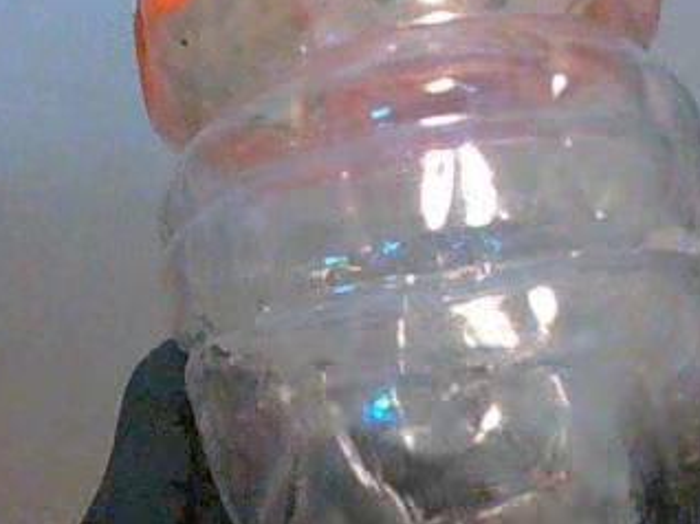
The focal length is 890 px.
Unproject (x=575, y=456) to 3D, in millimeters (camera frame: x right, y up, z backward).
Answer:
(17, -15, -65)

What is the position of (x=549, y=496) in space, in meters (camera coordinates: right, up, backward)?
(0.015, -0.017, -0.064)

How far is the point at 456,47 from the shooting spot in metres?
0.072

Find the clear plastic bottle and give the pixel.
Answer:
[441, 353]

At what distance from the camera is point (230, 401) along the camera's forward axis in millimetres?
72

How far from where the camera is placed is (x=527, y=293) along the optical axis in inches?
2.66

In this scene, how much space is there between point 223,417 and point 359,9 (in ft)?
0.115

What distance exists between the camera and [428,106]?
0.071 metres

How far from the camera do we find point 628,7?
0.080m

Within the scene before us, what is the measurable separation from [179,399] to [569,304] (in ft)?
0.114

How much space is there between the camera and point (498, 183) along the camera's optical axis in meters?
0.069

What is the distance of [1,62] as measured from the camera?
442 millimetres

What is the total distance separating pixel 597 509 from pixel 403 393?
1.7 centimetres

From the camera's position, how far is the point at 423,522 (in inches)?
2.55
